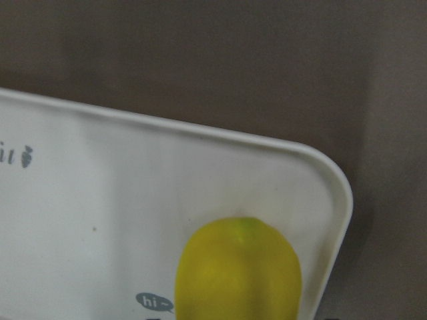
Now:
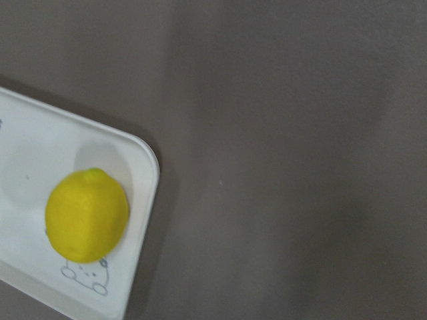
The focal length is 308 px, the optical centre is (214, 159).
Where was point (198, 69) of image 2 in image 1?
out of view
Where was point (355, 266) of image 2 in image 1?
out of view
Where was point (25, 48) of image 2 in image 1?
[52, 16]
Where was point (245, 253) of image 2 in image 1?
out of view
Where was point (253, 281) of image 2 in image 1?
out of view
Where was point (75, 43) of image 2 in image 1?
out of view
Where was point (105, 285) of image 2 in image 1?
out of view
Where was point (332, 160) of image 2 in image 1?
out of view
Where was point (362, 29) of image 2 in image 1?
out of view
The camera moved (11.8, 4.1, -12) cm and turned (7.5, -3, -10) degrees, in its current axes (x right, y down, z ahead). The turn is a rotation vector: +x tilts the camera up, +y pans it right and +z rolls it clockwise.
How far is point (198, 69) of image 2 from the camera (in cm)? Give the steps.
Match in image 1: out of view, so can't triangulate
Depth by eye: about 24.9 cm
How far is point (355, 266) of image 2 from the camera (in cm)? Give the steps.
Match in image 1: out of view, so can't triangulate
Depth by eye: about 24.3 cm
